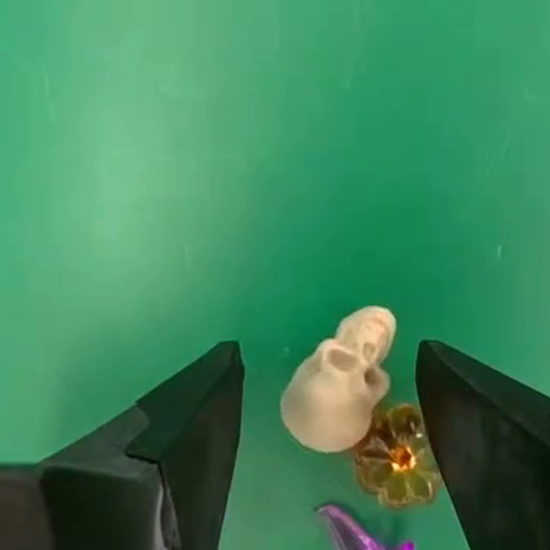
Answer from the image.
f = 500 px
The gap from the gripper tips to the whitish skull at pixel (335, 393) is around 0.6 cm.
To center on the orange pumpkin at pixel (397, 462), the arm must translate right.
In this camera frame, the fingers aim at the orange pumpkin at pixel (397, 462) once they move down.
